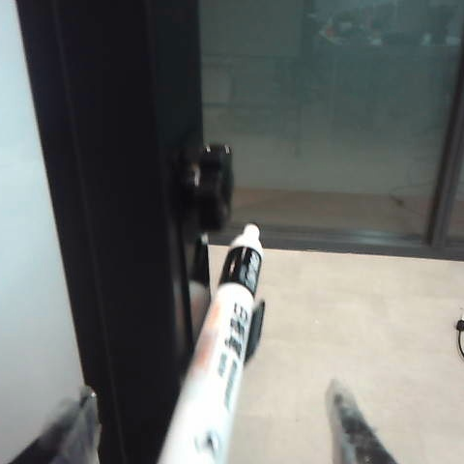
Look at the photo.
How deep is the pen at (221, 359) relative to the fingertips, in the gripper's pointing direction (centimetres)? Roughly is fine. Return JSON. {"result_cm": 2}
